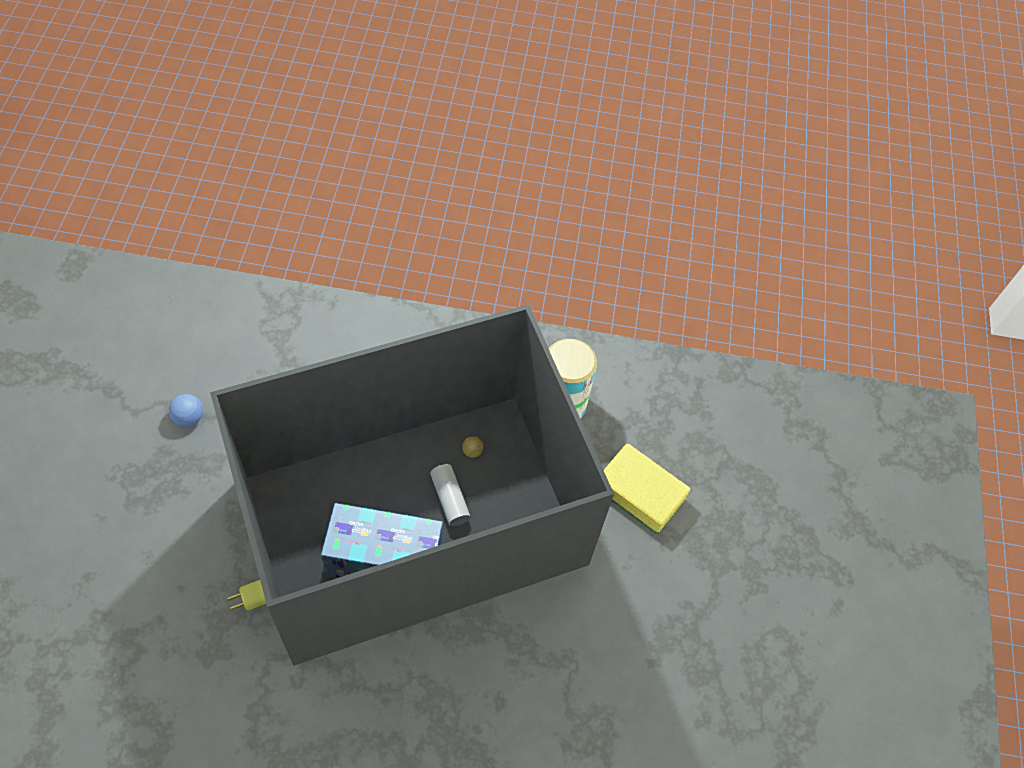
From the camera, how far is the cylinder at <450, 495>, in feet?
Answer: 4.4
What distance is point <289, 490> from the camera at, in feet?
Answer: 4.4
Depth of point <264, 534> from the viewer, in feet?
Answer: 4.3
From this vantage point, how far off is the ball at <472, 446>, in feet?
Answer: 4.5
